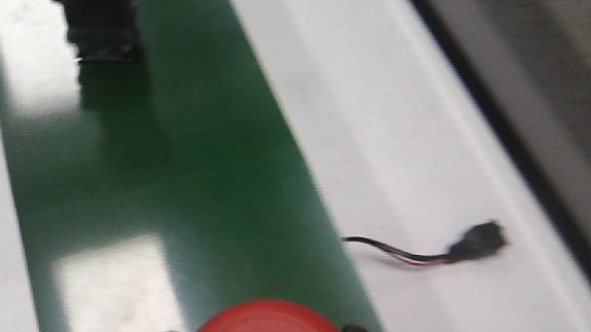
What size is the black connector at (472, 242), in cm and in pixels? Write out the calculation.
Actual size ≈ 3.6 cm
Endpoints: (448, 250), (502, 234)
Size in pixels = √((502 − 448)² + (250 − 234)²) = 56 px
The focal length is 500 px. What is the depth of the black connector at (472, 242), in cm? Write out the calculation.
Depth = focal length × actual size ÷ size in pixels = 500 × 3.6 ÷ 56 = 32.1 cm
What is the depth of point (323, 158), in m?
0.358
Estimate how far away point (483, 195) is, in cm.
35.9
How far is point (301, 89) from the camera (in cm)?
38.4
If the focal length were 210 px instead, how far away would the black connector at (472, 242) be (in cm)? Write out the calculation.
Depth = focal length × actual size ÷ size in pixels = 210 × 3.6 ÷ 56 = 13.5 cm
